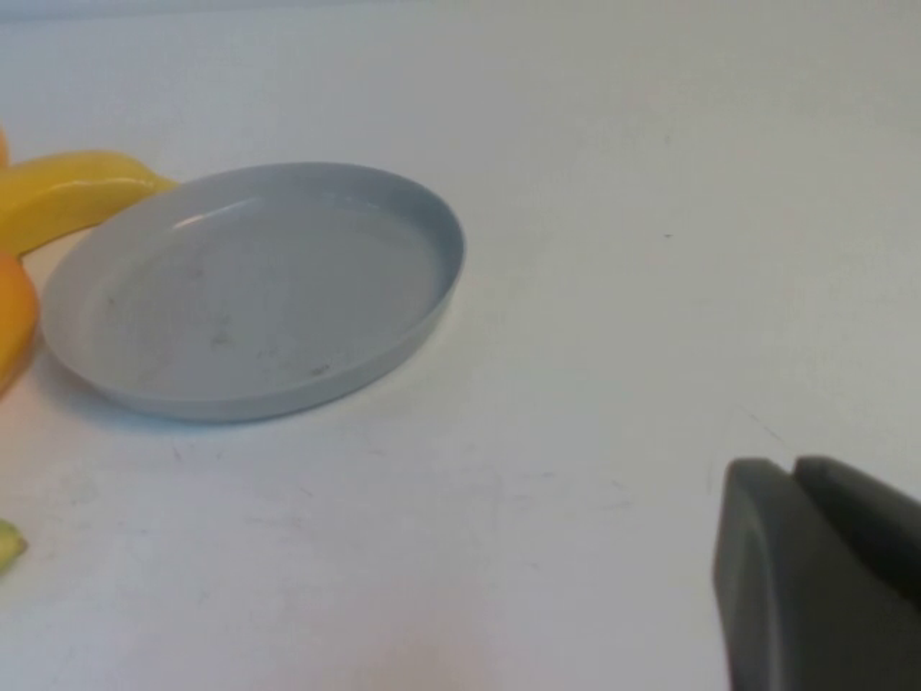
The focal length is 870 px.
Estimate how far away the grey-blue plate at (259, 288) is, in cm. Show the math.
Actual size ~ 19.1 cm
Edges: (41, 329), (464, 259)
Size in pixels = sqrt((464 - 41)**2 + (329 - 259)**2) = 429 px
Depth = focal length * actual size / size in pixels = 870 * 19.1 / 429 = 38.7 cm
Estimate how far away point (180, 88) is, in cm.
64.0
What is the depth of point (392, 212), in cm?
46.9
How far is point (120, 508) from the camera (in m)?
0.320
